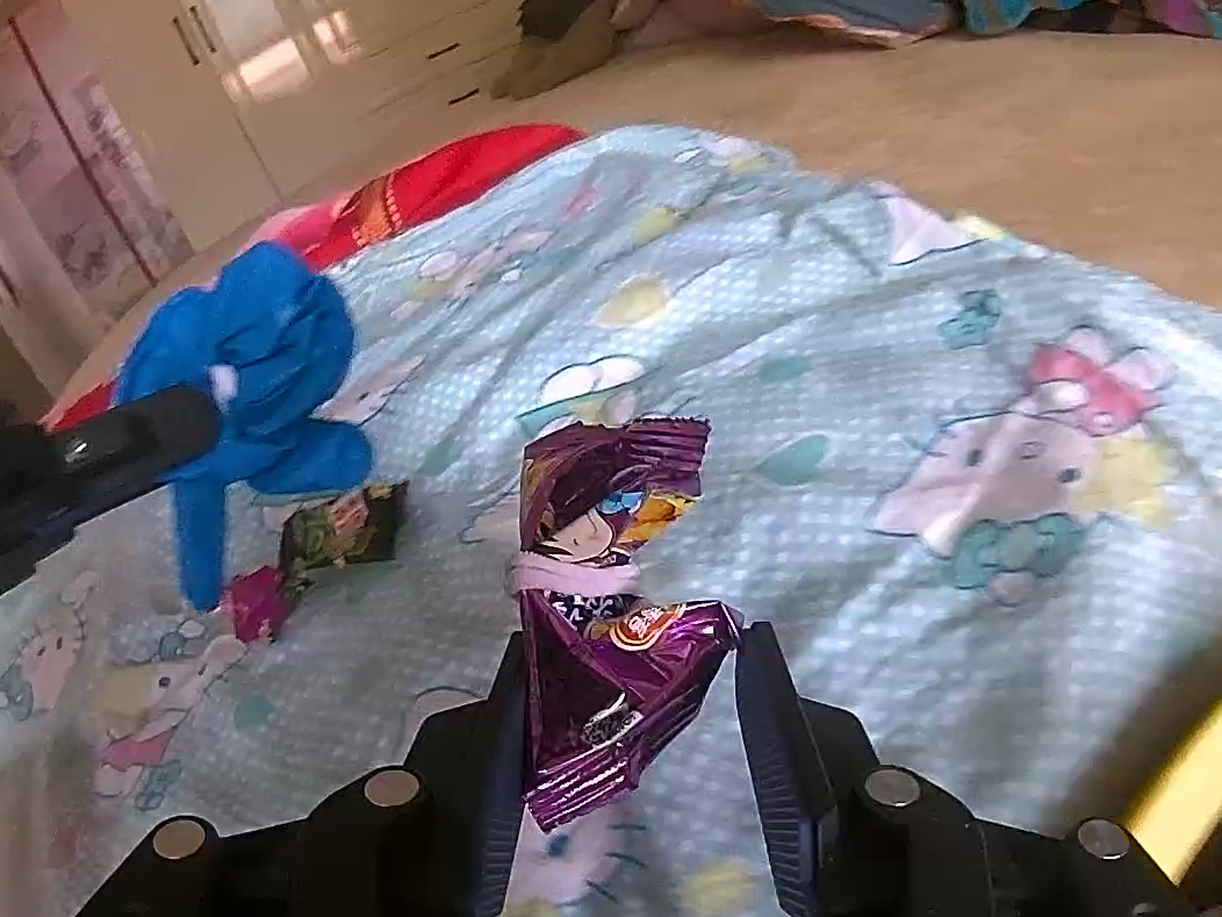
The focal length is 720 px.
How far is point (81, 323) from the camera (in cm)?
261.8
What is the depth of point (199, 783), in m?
0.21
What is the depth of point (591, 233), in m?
0.46
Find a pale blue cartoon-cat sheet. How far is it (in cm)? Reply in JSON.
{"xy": [1021, 498], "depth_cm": 19.5}
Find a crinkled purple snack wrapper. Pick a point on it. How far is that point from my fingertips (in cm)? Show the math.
Where the fingertips would meet: pixel (636, 683), depth ≈ 12.9 cm
Crinkled purple snack wrapper: pixel (620, 671), depth ≈ 10.9 cm
Ahead = object depth - fingertip depth = 10.9 - 12.9 = -2.0 cm
Right of the fingertips ≈ -0.3 cm
Down from the fingertips ≈ -0.8 cm
Straight-line distance = sqrt(ahead^2 + right^2 + down^2) = sqrt((-2.0)^2 + (-0.3)^2 + (-0.8)^2) = 2.2 cm
